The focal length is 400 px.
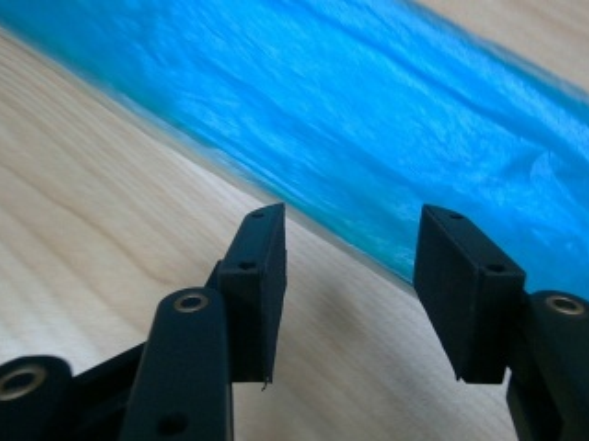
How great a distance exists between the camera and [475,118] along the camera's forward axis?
16.4 cm

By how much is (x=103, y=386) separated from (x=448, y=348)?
0.211 feet

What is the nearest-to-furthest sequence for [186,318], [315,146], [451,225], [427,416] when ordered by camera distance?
[186,318] → [451,225] → [427,416] → [315,146]

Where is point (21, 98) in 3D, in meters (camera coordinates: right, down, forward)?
(-0.104, -0.047, 0.156)

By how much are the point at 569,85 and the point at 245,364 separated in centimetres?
18.7

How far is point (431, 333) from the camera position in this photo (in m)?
0.13

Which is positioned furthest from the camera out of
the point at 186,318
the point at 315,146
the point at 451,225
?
the point at 315,146

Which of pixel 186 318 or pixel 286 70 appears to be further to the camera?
pixel 286 70

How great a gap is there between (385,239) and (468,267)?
0.07 meters

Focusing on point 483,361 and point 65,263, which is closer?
point 483,361

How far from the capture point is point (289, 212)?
14.6 centimetres

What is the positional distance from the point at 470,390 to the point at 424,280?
5.7cm

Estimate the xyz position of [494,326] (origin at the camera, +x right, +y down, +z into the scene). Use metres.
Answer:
(0.037, 0.019, 0.072)

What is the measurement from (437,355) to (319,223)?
0.196 feet

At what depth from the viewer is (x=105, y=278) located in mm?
134

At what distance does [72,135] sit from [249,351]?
0.395 feet

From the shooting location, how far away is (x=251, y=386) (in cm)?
12.5

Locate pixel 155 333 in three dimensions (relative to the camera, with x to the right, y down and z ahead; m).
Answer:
(-0.021, 0.018, 0.063)

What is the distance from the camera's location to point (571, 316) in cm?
6.2

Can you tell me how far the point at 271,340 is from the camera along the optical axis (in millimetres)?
80

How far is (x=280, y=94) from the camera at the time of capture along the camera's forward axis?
0.16 m

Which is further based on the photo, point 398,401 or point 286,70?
point 286,70

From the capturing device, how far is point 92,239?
0.14 m
